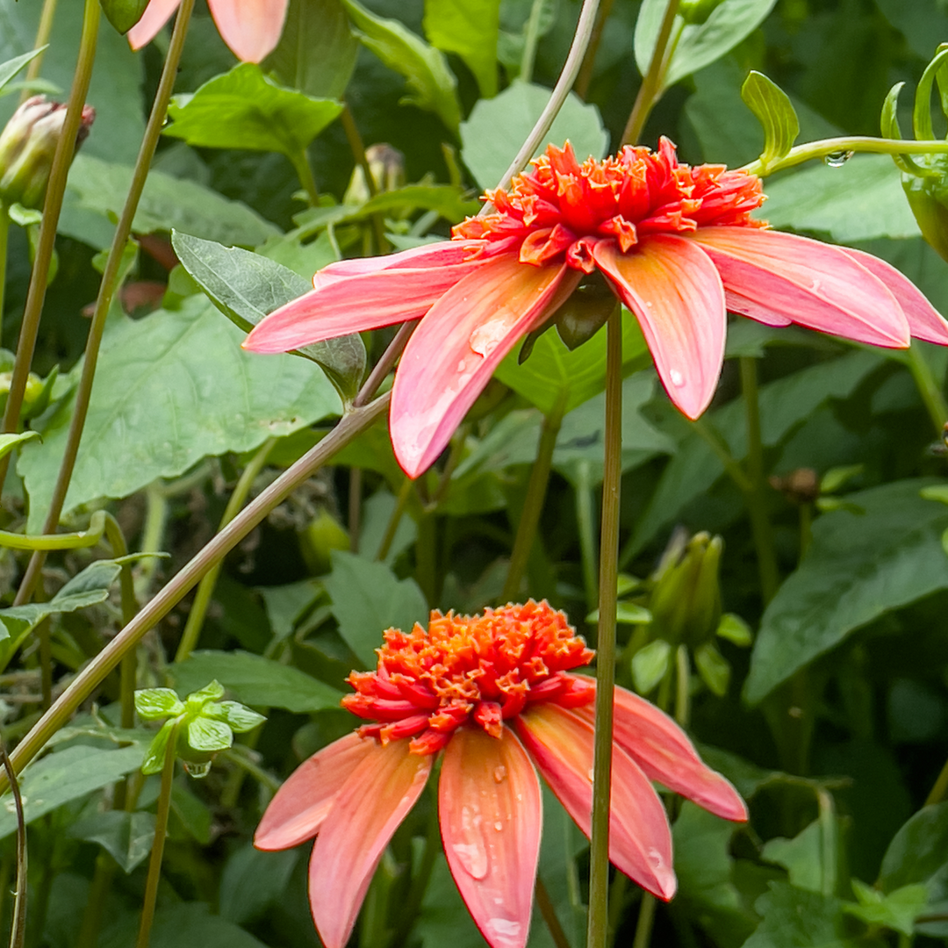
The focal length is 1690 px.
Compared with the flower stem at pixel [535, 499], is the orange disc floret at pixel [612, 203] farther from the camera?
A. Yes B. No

B

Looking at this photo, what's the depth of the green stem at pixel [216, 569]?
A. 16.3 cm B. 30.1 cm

B

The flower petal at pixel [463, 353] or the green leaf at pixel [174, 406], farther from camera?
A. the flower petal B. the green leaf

B

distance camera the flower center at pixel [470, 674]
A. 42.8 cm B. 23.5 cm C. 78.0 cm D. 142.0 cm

B

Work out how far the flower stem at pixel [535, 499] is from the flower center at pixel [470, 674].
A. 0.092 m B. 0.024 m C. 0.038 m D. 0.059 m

D

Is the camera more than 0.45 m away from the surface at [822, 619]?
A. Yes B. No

B

